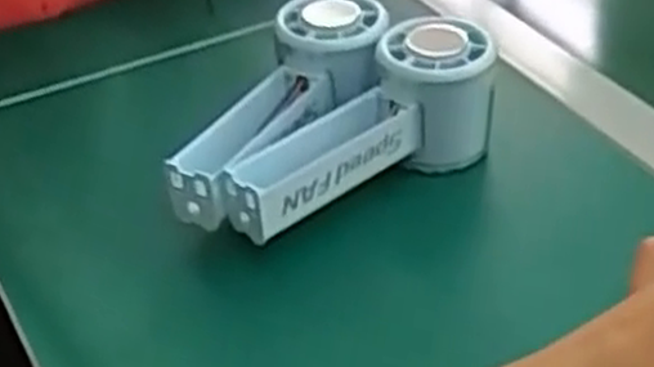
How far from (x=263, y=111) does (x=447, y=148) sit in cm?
9.2

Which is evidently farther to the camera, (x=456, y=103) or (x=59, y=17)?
(x=59, y=17)

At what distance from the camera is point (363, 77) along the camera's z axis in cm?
49.4

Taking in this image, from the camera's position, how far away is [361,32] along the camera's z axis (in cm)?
49.8

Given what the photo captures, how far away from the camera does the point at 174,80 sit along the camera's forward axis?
61.2 cm

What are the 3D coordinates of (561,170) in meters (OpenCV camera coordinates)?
(0.124, -0.007, 0.535)

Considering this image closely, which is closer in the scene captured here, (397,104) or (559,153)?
(397,104)

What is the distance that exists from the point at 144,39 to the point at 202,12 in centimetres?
4.0

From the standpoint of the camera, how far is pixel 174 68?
2.014 ft

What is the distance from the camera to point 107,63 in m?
0.614

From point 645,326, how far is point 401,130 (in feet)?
0.839

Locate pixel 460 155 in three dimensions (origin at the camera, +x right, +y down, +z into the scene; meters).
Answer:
(0.065, -0.014, 0.498)

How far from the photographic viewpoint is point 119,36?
2.097ft

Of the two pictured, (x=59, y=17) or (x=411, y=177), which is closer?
(x=411, y=177)

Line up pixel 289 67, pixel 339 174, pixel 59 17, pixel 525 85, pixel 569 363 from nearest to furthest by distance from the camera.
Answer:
pixel 569 363, pixel 339 174, pixel 289 67, pixel 525 85, pixel 59 17

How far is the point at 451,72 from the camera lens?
0.471m

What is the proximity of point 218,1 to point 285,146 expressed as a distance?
212 mm

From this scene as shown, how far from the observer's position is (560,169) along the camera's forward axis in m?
0.535

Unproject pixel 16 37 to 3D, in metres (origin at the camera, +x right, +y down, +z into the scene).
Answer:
(-0.187, -0.087, 0.633)

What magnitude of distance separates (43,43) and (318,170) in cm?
25.8

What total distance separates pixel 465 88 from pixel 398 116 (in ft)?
0.112

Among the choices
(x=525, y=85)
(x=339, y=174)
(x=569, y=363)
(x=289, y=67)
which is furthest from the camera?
(x=525, y=85)

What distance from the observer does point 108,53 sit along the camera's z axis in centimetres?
62.5
